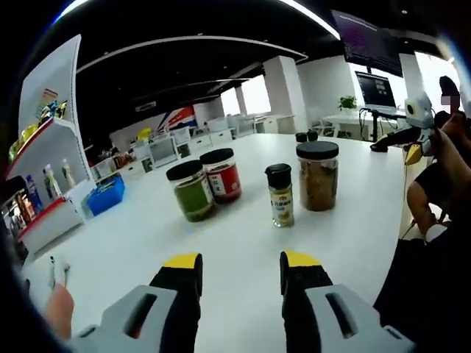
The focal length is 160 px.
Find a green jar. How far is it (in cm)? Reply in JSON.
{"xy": [190, 190], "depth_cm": 30.9}
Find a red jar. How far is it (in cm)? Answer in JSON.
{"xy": [221, 175], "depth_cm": 35.5}
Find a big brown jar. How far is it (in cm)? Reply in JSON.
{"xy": [317, 176], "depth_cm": 25.4}
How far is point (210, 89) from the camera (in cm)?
559.1
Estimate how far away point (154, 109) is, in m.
5.49
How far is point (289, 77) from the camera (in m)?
3.53
